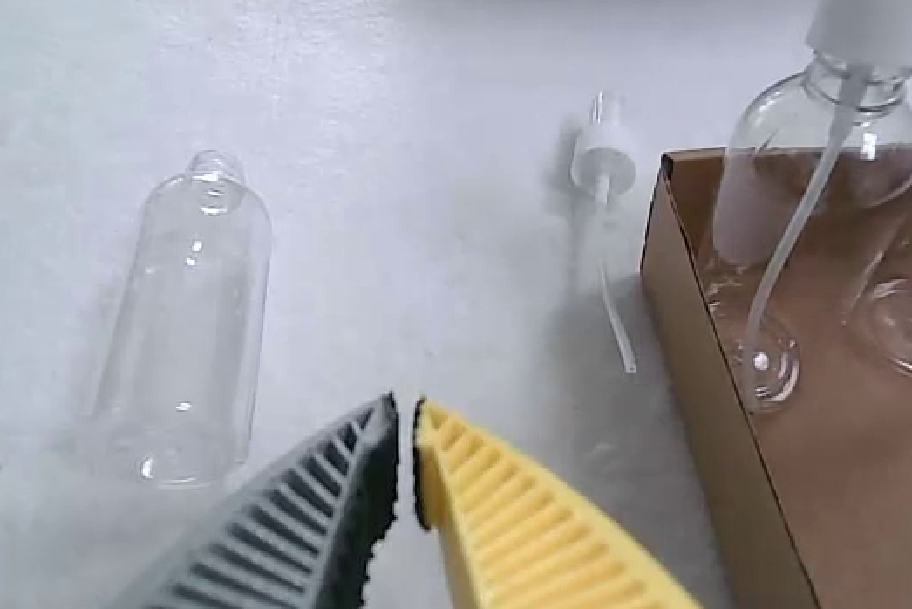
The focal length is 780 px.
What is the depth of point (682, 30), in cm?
36.4
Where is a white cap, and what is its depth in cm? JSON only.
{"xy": [883, 0], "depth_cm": 14.6}
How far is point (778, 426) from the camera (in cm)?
22.5
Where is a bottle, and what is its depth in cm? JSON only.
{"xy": [178, 388], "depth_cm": 24.1}
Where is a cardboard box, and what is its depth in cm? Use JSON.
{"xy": [860, 501], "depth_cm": 21.0}
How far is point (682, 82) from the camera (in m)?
0.337
